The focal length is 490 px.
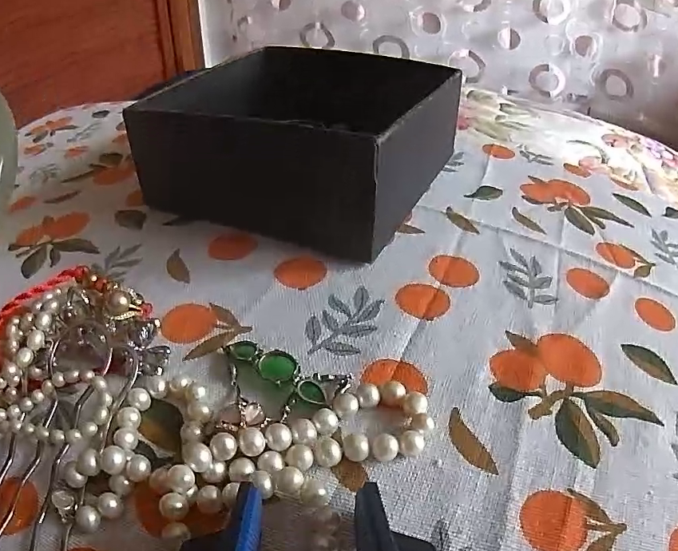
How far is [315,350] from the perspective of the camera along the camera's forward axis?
167 millimetres

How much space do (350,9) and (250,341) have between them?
211.5cm

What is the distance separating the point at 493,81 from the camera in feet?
6.233

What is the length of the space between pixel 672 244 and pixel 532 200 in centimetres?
8.8

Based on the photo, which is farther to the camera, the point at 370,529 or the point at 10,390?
the point at 10,390

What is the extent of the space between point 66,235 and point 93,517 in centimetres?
16.6

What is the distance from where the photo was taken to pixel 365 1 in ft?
6.142

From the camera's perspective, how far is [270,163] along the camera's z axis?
191 millimetres

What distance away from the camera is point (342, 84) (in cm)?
28.4

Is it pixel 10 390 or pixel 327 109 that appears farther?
pixel 327 109

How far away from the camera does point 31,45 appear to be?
0.811 metres

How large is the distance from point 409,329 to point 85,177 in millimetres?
232

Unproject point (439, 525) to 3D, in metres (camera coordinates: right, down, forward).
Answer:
(0.028, 0.066, 0.117)

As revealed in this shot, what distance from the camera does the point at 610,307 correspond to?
0.620 feet

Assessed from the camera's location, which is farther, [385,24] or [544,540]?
[385,24]

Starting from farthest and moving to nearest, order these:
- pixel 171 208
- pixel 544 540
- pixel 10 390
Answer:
pixel 171 208
pixel 10 390
pixel 544 540

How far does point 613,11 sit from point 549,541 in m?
2.084

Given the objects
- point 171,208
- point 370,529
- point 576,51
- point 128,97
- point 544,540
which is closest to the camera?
point 370,529

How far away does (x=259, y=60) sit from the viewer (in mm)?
290

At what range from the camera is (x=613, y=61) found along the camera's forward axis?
163.4 cm

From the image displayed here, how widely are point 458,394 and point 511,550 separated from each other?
0.055 m

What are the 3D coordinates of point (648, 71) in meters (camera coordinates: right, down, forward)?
(1.232, -0.894, 1.584)

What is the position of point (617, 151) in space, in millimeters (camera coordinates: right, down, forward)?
(666, -331, 1031)
